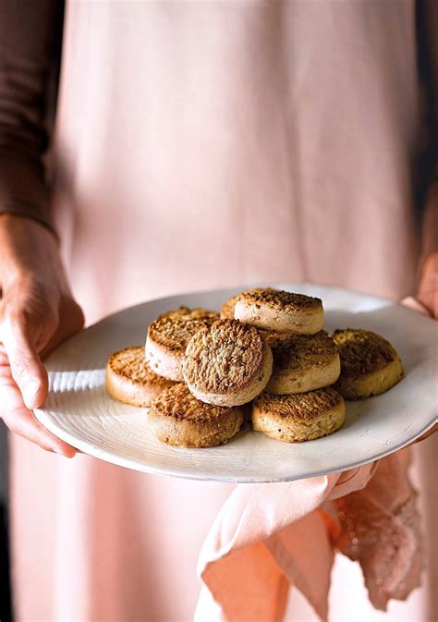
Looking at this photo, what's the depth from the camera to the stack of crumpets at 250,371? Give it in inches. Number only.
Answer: 27
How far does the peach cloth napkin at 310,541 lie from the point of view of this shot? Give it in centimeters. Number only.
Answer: 82
